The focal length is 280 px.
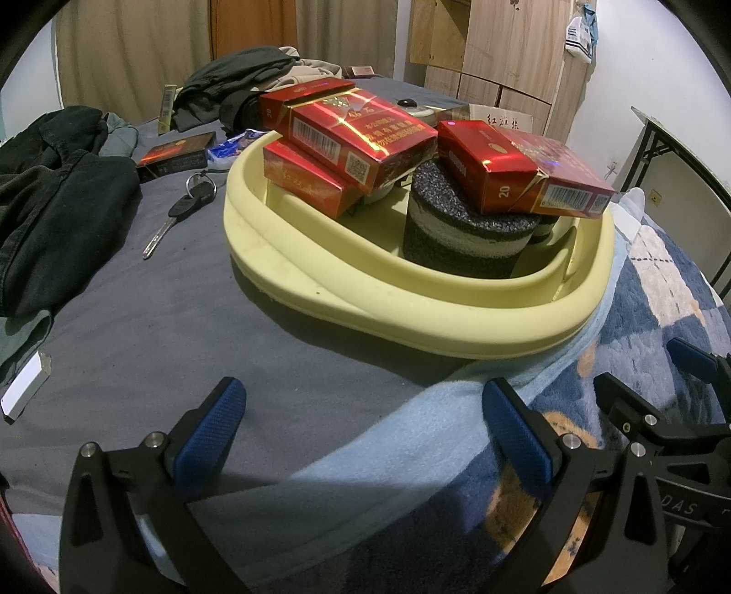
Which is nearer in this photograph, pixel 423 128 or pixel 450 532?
pixel 450 532

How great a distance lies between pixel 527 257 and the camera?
0.132 metres

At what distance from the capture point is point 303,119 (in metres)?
0.109

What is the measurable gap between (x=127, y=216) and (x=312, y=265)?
0.684 feet

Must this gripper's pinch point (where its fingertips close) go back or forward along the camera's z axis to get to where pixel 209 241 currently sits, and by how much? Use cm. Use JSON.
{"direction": "forward", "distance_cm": 2.4}

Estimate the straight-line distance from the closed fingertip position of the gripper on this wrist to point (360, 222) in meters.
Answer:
0.081

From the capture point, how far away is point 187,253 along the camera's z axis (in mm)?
149

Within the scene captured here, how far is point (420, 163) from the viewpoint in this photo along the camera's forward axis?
122mm

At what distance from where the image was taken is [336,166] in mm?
117

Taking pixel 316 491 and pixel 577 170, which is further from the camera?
pixel 577 170

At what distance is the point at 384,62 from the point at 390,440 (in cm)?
218.9

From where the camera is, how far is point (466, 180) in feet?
0.334

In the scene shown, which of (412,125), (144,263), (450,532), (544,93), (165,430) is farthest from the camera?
(544,93)

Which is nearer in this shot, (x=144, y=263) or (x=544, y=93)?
(x=144, y=263)

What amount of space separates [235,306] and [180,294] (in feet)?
0.125

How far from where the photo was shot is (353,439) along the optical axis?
0.297 feet

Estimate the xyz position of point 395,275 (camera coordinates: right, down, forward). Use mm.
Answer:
(13, -9, 106)

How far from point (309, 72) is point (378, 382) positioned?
0.452m

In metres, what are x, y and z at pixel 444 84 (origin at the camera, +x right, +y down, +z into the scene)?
(0.580, -1.473, 1.459)

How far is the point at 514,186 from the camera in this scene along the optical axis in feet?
0.295

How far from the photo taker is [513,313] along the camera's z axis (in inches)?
3.20

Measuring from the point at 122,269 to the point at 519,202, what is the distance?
0.231m

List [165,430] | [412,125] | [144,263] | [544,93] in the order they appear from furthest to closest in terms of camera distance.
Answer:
[544,93], [144,263], [412,125], [165,430]

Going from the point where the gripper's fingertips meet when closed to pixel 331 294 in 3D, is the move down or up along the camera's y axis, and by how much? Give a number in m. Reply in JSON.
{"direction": "up", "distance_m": 0.036}

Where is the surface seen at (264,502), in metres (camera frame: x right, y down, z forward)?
(-0.031, 0.065, 0.069)

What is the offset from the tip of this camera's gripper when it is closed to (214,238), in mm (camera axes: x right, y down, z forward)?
(-91, -73, 27)
